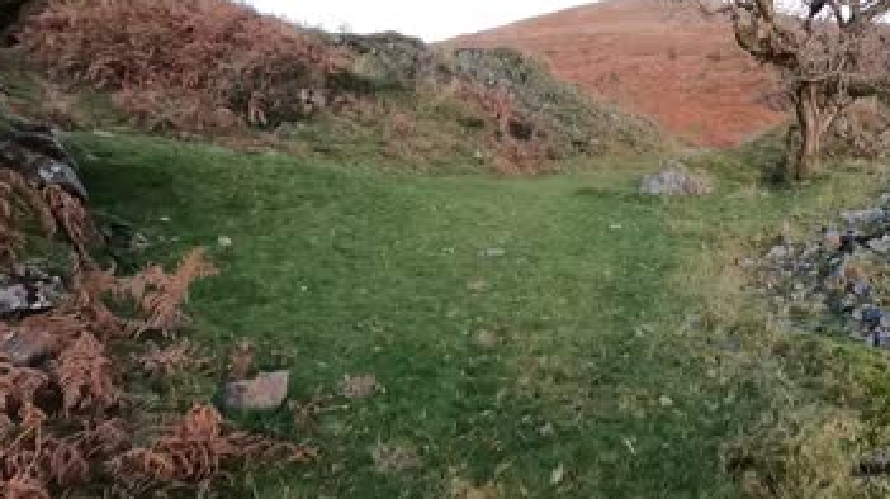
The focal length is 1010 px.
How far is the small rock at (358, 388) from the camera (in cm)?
694.9
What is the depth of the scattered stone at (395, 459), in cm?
600.4
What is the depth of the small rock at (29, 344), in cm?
644.5
